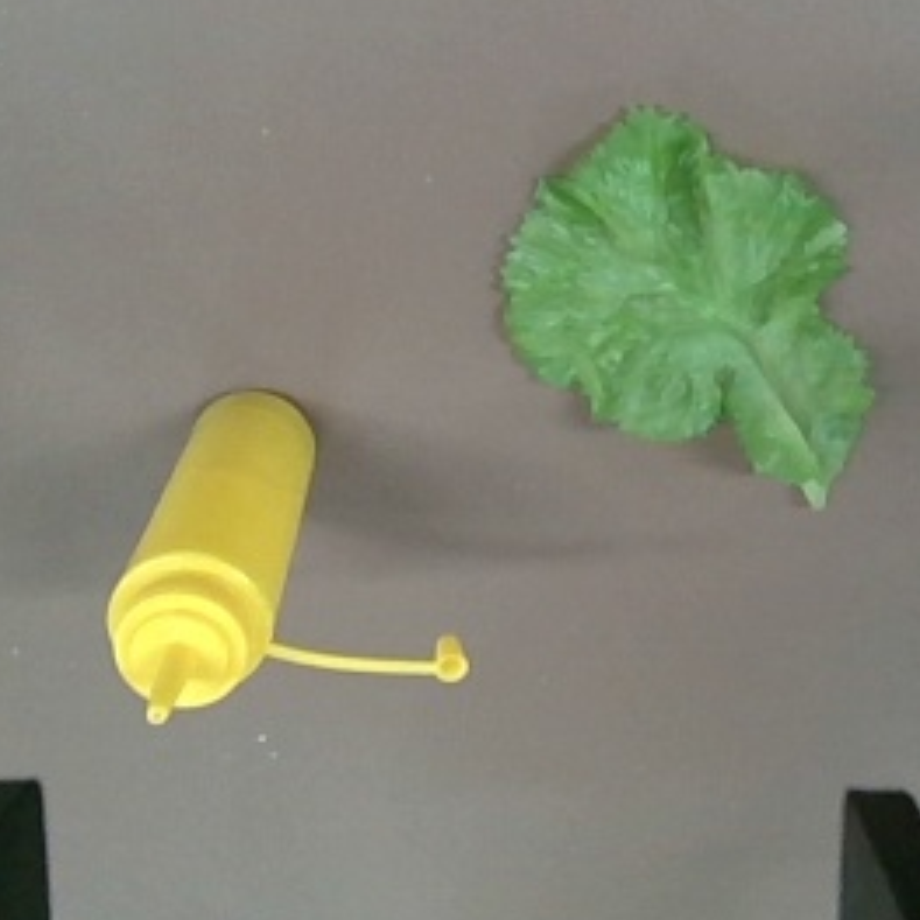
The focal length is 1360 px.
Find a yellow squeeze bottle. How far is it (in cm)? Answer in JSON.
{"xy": [201, 585], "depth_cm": 38.3}
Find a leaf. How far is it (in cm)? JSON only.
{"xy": [666, 271], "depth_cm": 49.4}
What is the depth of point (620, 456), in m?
0.532
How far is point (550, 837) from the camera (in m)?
0.593
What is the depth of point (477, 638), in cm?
55.8
